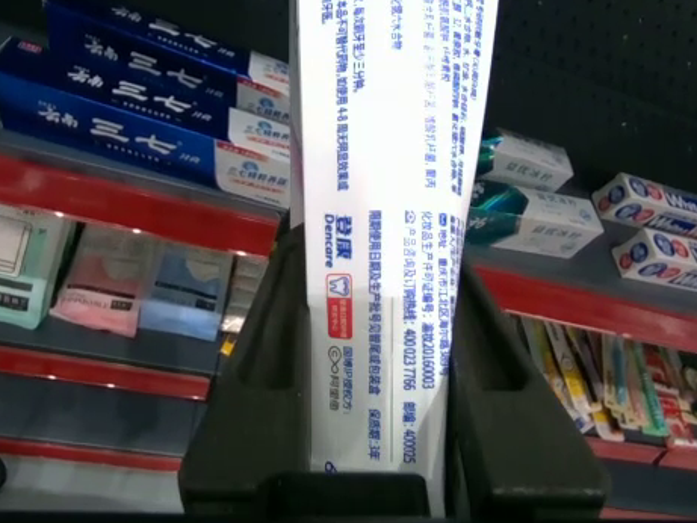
Between the spot at column 578, row 97 and the spot at column 102, row 201, the lens is nearest to the spot at column 102, row 201.
Of the spot at column 105, row 452 and the spot at column 564, row 94, the shallower in depth is the spot at column 564, row 94.
The depth of the spot at column 529, row 157 is 506 mm.
In this image, the depth of the spot at column 557, row 49 is roughly 627 mm.
Seen from the camera, the spot at column 138, row 330 lies at a depth of 720 mm.
